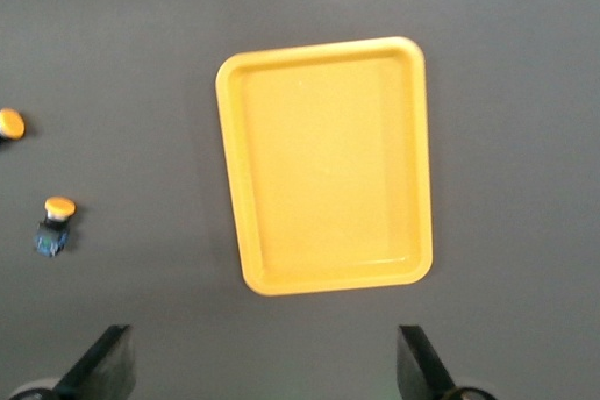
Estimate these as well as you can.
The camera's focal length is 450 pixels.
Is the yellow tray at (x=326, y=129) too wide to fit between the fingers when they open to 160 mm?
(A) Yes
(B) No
A
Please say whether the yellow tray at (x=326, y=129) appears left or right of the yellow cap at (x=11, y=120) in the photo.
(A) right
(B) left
A
